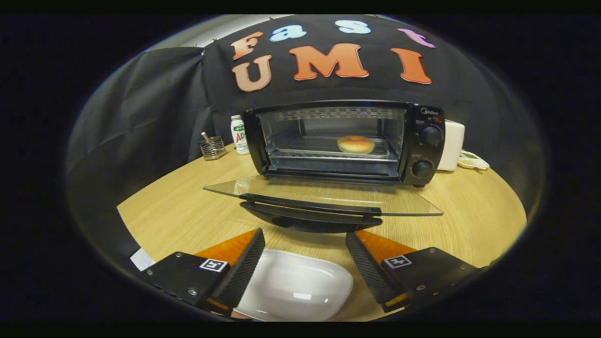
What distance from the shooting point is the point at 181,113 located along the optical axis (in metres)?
0.819

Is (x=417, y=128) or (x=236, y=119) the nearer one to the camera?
(x=417, y=128)

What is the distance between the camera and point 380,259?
0.256ft

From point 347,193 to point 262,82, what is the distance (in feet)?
2.853

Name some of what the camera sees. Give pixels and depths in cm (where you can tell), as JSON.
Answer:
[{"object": "round wooden worktop", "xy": [178, 213], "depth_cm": 26.8}, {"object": "tray", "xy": [299, 147]}, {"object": "wire holder", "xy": [213, 147]}, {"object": "white appliance", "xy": [452, 144]}, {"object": "white bottle", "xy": [239, 133], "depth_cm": 60.7}, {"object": "empty white dish", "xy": [293, 286], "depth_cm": 12.8}]

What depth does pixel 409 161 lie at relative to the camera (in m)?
0.227

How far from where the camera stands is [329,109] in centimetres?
24.5

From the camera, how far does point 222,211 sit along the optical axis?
0.896 feet

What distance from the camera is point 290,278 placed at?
0.139 meters

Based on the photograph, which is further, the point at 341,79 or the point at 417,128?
the point at 341,79

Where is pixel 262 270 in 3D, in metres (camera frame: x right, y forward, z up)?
(-0.046, 0.150, -0.138)

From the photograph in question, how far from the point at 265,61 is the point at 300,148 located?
30.22 inches

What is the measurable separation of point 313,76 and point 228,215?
789mm

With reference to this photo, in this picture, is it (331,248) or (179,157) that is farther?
(179,157)

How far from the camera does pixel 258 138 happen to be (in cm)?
33.3

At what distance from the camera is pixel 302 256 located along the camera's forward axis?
166 mm

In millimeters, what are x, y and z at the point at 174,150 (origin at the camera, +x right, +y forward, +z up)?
(-871, 852, 147)

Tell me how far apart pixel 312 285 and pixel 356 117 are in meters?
0.278
